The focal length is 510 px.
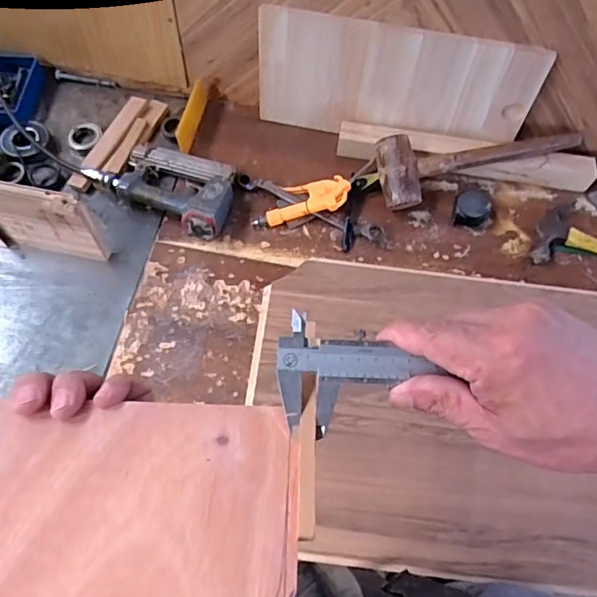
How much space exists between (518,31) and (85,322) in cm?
71.7

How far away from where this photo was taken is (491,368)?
0.25 metres

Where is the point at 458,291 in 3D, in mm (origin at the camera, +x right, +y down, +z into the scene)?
(230, -10, 731)

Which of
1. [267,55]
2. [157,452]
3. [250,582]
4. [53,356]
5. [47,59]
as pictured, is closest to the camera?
[250,582]

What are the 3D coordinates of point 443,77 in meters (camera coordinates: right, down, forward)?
(0.215, -0.326, 0.751)

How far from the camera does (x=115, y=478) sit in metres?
0.29

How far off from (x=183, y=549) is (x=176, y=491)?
30 millimetres

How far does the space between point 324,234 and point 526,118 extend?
0.38 meters

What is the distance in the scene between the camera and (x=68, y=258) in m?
0.77

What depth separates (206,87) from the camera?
0.88m

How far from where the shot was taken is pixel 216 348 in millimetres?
715

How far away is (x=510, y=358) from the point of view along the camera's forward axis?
248 millimetres

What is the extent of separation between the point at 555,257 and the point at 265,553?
2.295ft

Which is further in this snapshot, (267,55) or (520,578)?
(267,55)

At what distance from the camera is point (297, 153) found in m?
0.86

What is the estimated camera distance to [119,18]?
0.80 m

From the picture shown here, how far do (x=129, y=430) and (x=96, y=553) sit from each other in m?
0.07

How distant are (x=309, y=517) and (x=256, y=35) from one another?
0.72 m

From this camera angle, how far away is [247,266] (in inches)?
30.38

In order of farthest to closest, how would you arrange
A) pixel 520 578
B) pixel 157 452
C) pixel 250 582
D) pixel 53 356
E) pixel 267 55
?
1. pixel 267 55
2. pixel 53 356
3. pixel 520 578
4. pixel 157 452
5. pixel 250 582

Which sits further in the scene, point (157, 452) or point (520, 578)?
point (520, 578)

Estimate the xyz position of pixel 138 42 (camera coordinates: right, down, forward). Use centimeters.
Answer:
(-25.8, -41.3, 82.8)
